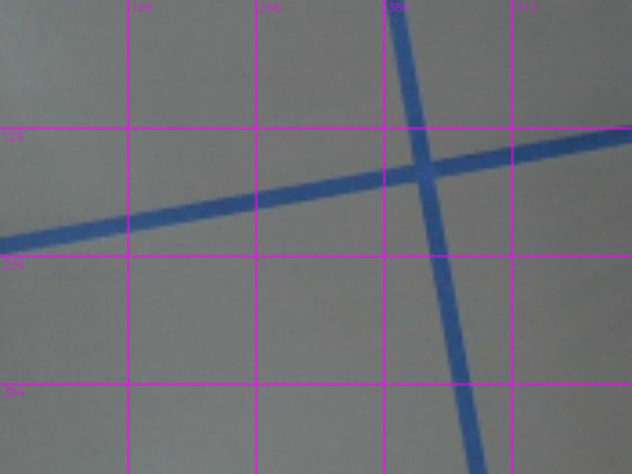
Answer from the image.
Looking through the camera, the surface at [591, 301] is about 38.3 cm away.
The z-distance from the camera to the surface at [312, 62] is 40.1 cm.
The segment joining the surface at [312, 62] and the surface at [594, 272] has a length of 20.3 cm.
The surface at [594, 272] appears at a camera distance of 38.2 cm.
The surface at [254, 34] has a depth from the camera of 40.5 cm.
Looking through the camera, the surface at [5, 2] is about 42.4 cm away.
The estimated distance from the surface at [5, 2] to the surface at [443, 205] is 28.8 cm.
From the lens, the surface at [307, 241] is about 40.2 cm away.
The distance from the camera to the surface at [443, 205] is 39.2 cm.
